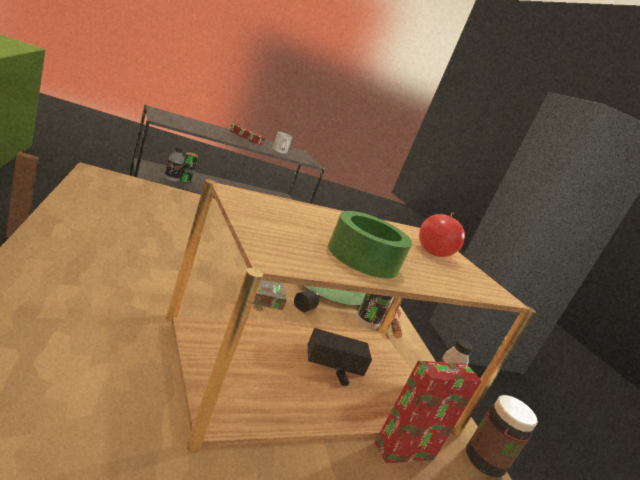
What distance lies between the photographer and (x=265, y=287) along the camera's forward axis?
3.198ft

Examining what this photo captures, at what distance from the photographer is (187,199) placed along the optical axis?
133.8 centimetres

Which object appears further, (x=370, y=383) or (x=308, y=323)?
(x=308, y=323)

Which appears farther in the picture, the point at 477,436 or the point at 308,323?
the point at 308,323

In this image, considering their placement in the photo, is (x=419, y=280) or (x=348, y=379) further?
(x=348, y=379)

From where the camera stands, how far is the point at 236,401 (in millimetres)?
675

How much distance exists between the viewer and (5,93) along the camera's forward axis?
8.517ft

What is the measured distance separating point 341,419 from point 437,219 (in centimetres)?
35.3

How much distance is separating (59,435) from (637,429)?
124.79 inches

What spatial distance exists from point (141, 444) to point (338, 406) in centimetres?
30.6

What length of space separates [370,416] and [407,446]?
86mm

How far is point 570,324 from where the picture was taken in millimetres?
3758

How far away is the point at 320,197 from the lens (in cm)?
478.6

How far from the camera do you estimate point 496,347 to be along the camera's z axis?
2671 millimetres

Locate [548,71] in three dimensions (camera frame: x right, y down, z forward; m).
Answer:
(2.148, -1.584, 4.369)

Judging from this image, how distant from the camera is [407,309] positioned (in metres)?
3.063

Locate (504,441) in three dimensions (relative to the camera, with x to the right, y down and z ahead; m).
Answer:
(0.281, 0.307, 0.708)

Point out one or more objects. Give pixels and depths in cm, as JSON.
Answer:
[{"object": "jar", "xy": [501, 436], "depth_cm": 70.9}, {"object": "box", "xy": [271, 295], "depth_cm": 95.3}]
